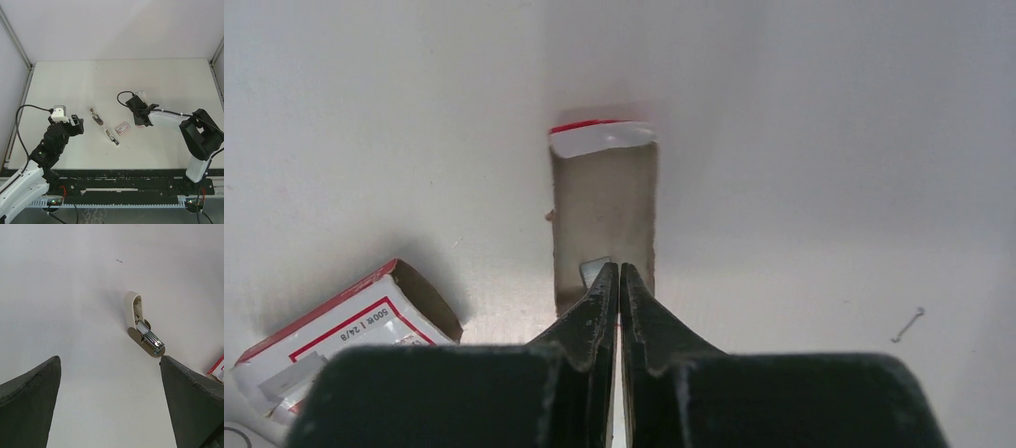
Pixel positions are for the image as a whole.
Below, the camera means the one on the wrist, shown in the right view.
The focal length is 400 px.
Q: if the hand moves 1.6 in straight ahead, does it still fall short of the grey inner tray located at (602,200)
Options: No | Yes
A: No
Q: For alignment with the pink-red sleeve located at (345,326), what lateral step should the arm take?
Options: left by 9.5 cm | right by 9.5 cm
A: left by 9.5 cm
